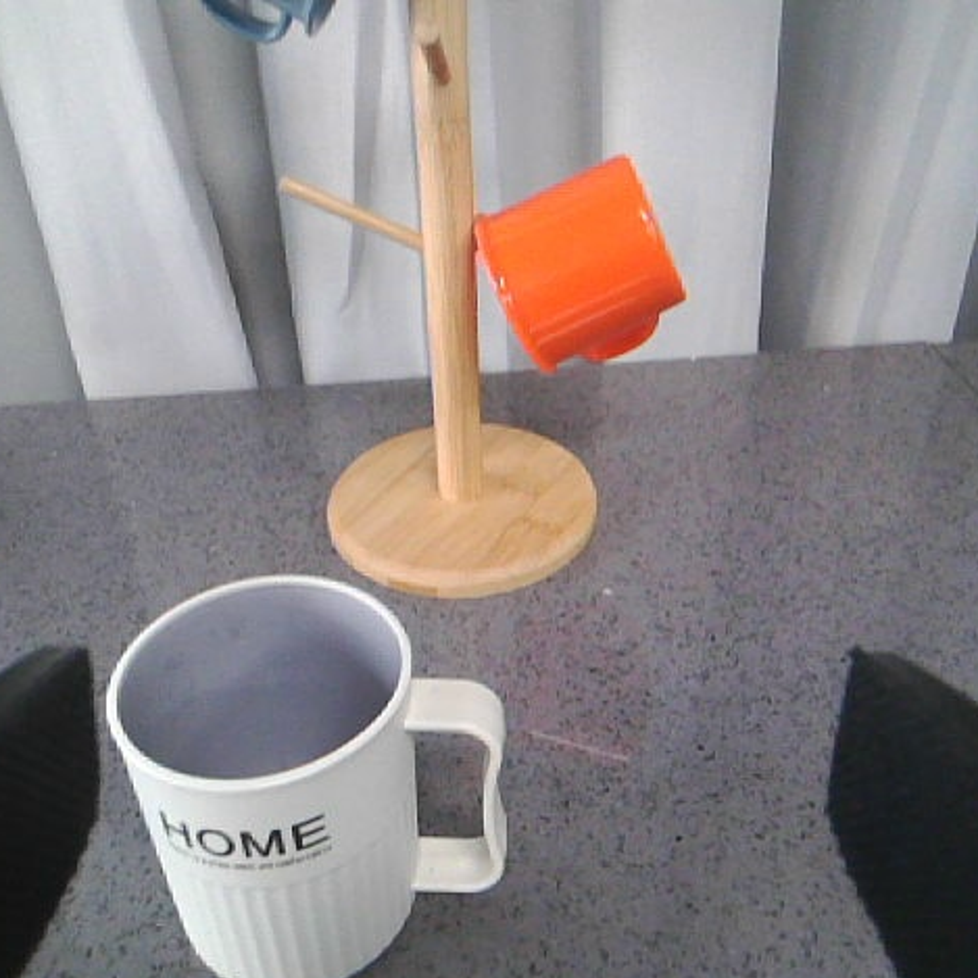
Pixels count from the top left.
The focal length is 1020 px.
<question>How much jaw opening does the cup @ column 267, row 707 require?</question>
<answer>0.101 m</answer>
